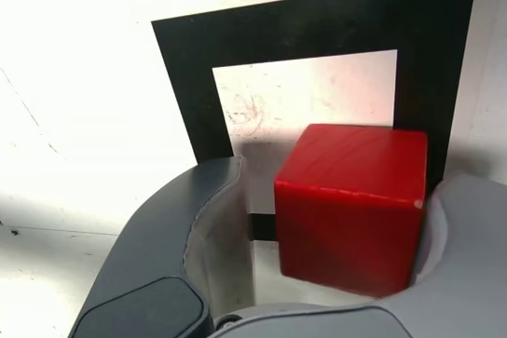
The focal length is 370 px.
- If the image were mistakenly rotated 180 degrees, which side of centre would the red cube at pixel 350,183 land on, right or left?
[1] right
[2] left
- 2
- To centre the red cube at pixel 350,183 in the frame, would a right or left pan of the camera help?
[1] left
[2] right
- 2
